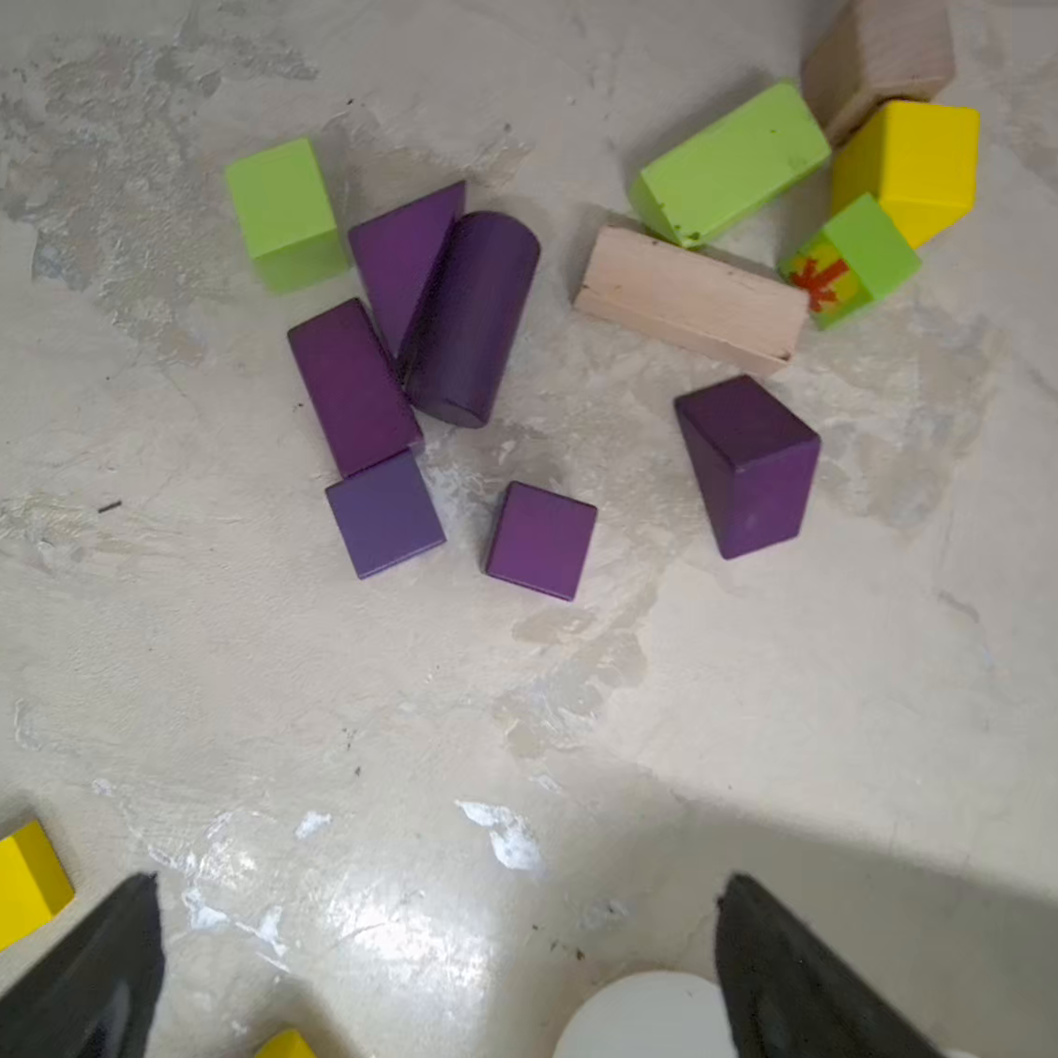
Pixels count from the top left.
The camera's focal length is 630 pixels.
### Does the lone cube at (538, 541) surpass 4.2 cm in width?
no

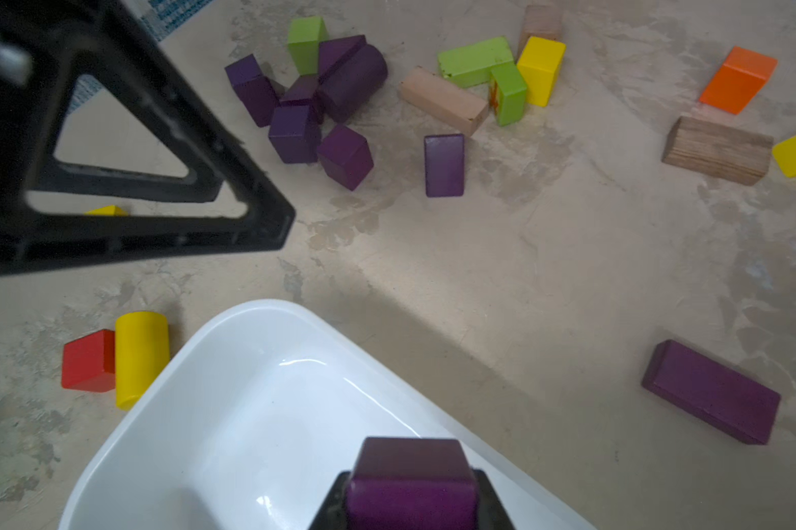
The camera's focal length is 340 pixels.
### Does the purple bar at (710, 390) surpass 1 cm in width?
yes

